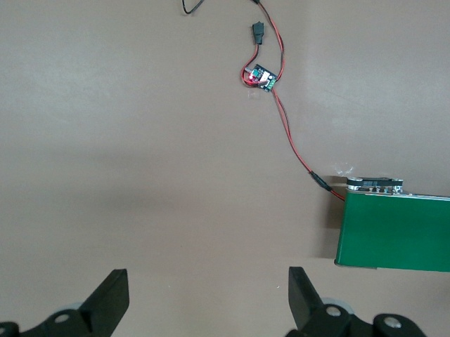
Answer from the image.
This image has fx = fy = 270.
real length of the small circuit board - 0.051m
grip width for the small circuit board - 0.032m
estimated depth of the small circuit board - 0.532m
